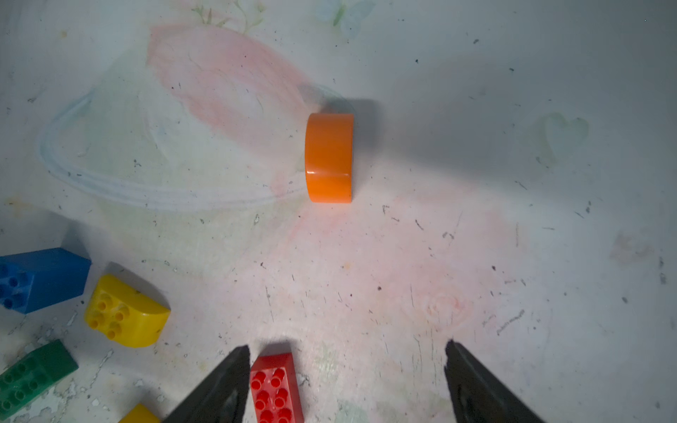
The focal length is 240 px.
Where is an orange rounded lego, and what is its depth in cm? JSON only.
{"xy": [329, 157], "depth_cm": 16.4}
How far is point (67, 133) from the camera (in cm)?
21.8
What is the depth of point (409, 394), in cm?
21.3
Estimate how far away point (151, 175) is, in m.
0.216
